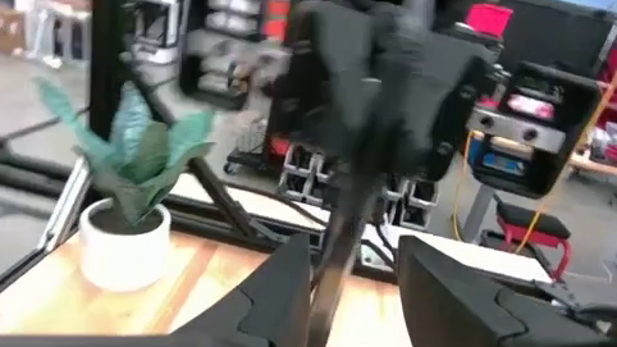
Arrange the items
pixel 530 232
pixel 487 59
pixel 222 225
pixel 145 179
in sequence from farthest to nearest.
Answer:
1. pixel 530 232
2. pixel 222 225
3. pixel 145 179
4. pixel 487 59

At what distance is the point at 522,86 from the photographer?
0.189 meters

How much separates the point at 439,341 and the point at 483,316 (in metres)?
0.018

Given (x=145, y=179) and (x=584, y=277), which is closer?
(x=145, y=179)

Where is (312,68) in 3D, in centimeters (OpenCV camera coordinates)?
(0.2, -4.3, 17.1)

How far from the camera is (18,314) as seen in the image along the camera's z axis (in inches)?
16.15

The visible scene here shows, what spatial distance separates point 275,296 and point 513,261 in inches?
29.78

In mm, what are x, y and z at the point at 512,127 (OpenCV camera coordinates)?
(95, -22, 191)

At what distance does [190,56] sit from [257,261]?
42.3cm

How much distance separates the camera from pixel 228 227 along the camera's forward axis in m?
0.606

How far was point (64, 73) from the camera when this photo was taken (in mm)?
3827

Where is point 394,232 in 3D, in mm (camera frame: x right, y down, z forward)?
(149, 101, 706)

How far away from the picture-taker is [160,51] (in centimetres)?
502.3

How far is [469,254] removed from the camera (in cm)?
71.0

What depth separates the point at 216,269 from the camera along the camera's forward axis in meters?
0.540

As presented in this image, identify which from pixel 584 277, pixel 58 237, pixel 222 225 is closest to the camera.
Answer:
pixel 58 237

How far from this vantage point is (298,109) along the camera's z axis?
0.590ft

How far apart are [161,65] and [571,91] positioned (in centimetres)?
527.9

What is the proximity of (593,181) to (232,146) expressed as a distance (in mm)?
3896

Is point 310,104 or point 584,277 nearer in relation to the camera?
point 310,104

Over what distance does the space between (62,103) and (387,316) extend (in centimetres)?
44.8

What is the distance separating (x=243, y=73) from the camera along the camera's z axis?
197 mm

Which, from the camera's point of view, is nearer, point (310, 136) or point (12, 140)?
point (310, 136)
